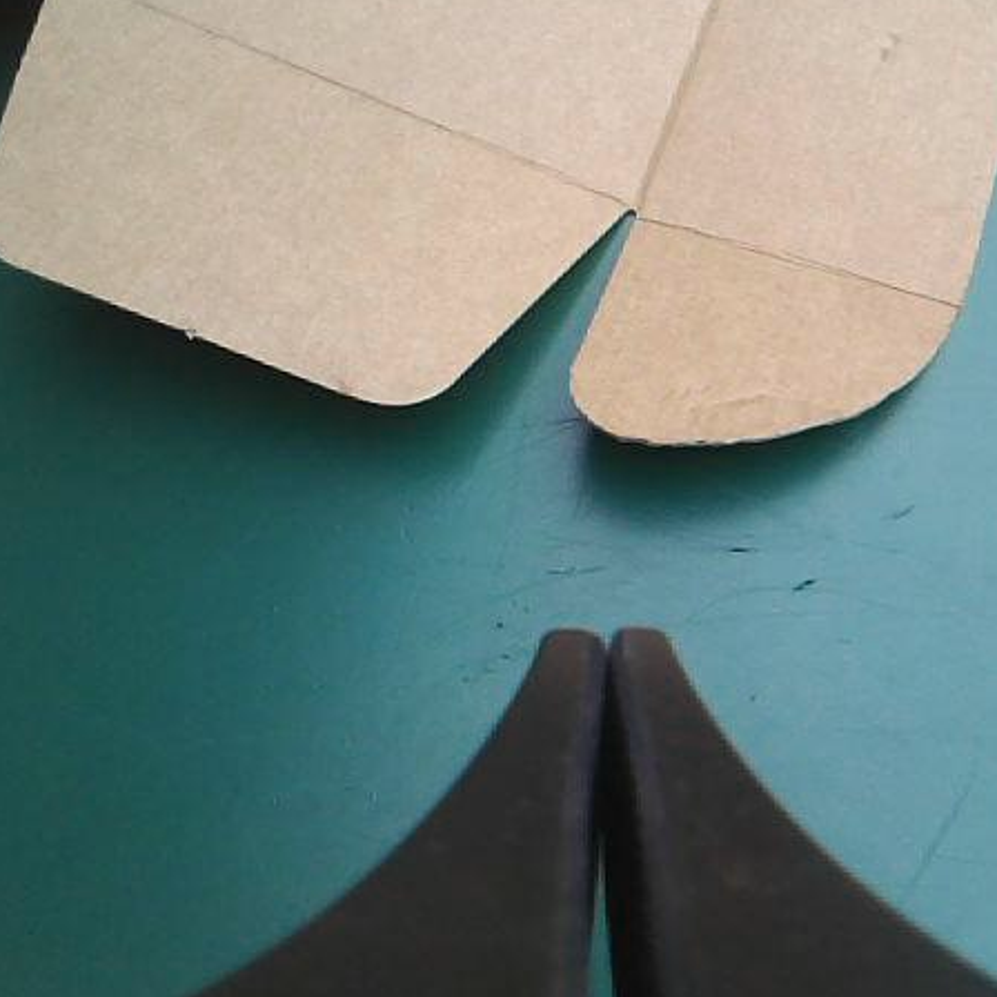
What left-right shift would put the TCP in line with the box at (x=553, y=116)?
Around 0.014 m to the left.

In the robot's wrist image, does the tool tip move up or down to aim at the box at (x=553, y=116)?
The gripper should go up.

In gripper-forward terms, how far away is the box at (x=553, y=116) from the tips?
Around 0.240 m to go.

